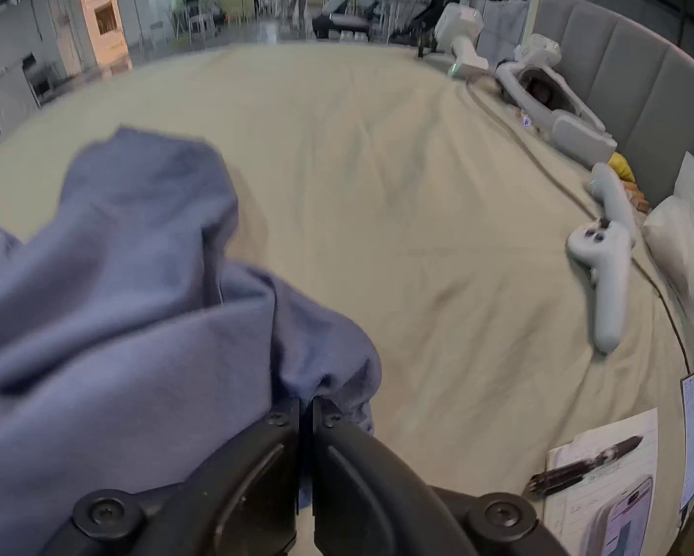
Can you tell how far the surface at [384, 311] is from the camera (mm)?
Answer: 157 mm
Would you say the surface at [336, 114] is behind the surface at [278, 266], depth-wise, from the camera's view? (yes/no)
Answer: yes
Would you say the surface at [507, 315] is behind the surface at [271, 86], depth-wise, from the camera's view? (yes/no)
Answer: no
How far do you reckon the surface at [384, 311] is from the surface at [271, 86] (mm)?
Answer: 370 mm
